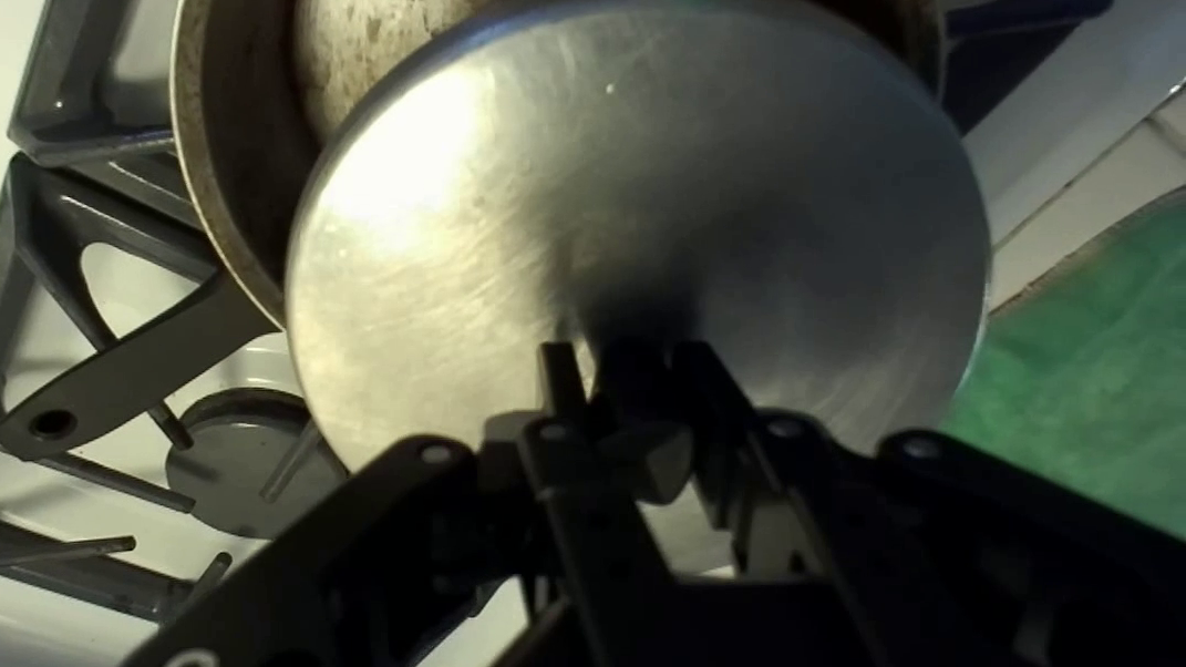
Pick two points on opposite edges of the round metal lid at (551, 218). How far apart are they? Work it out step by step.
Real size ≈ 13.1 cm
Edges: (294, 228), (981, 203)
Size in the image = √((981 − 294)² + (228 − 203)²) = 687 px
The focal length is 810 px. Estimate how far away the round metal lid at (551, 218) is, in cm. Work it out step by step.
Depth = focal length × real size / size in the image = 810 × 13.1 / 687 = 15.4 cm
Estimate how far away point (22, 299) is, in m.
0.31
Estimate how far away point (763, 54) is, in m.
0.14
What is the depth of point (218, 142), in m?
0.19
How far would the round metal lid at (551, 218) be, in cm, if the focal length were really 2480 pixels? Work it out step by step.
Depth = focal length × real size / size in the image = 2480 × 13.1 / 687 = 47.3 cm
